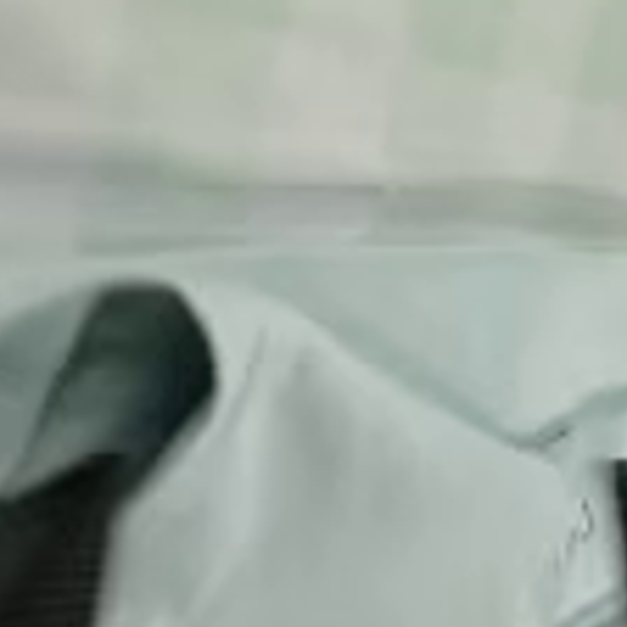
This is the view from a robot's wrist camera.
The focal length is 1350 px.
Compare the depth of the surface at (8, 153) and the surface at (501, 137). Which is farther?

The surface at (501, 137).

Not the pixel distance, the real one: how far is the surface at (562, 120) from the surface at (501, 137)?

Around 1.1 inches.

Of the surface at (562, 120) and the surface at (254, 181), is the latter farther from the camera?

Nope.

